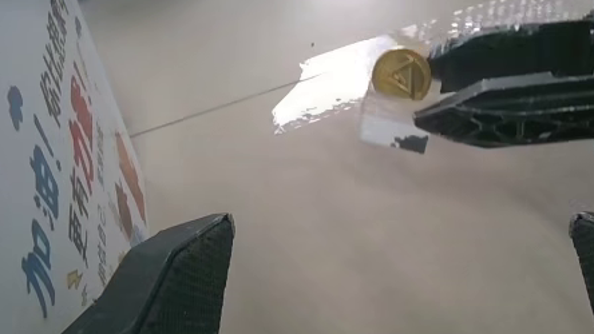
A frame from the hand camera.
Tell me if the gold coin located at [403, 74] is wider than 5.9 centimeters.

no

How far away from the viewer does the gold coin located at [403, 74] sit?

22.4 centimeters

